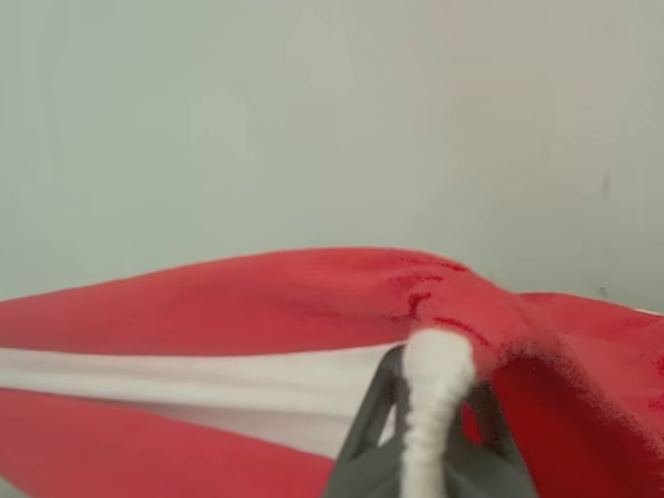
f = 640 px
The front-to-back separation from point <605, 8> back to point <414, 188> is 14.0 centimetres.
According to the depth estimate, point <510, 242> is 46.7 centimetres from the camera.
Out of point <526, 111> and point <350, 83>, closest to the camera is point <526, 111>.
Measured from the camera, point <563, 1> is 36.7 centimetres away.
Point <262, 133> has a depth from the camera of 53.2 centimetres.
